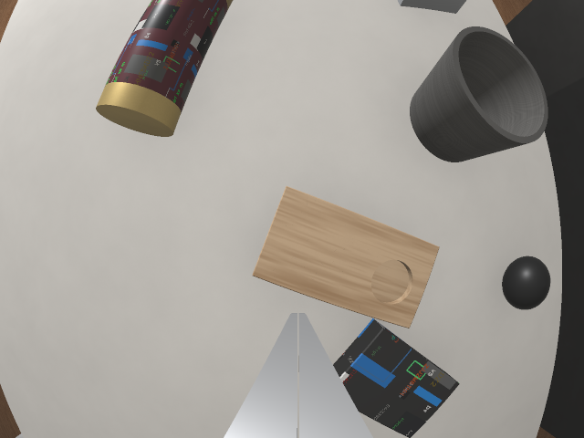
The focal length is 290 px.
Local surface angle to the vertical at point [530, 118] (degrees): 4
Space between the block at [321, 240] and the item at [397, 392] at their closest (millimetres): 5
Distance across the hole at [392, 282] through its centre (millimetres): 27
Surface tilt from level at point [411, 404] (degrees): 0
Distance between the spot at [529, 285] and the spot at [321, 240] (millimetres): 159
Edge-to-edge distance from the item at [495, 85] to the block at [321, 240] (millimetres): 65
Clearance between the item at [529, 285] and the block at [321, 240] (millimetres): 77
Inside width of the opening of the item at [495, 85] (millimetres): 71
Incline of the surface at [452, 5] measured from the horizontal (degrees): 90
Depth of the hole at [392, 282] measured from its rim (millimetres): 6
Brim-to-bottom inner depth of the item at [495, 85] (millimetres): 69
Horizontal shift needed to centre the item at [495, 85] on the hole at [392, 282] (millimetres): 133
